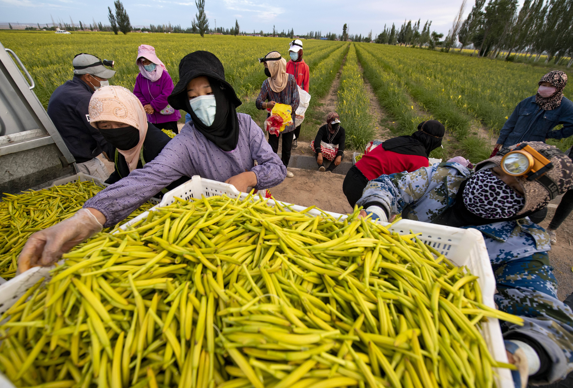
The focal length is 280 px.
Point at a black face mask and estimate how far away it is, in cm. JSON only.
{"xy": [122, 137], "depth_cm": 96.4}
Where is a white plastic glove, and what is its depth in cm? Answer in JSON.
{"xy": [57, 240], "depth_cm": 68.2}
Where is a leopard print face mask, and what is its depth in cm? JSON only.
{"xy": [491, 196], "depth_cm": 79.2}
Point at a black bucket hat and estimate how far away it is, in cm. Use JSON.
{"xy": [198, 70], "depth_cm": 88.3}
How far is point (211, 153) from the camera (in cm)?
100.4
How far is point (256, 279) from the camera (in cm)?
61.1
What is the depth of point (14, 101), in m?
1.18
